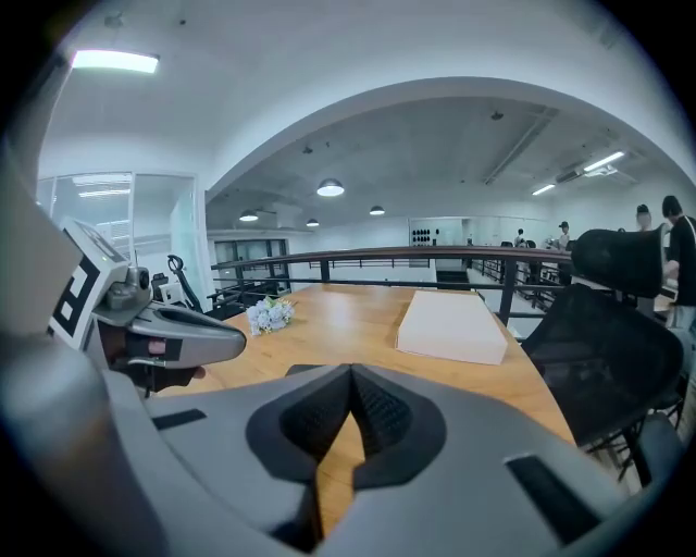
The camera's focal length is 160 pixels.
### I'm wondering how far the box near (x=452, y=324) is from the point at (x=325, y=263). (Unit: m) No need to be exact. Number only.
1.05

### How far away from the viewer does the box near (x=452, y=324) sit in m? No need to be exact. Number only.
0.35

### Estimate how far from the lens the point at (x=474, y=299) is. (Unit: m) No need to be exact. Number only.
0.48

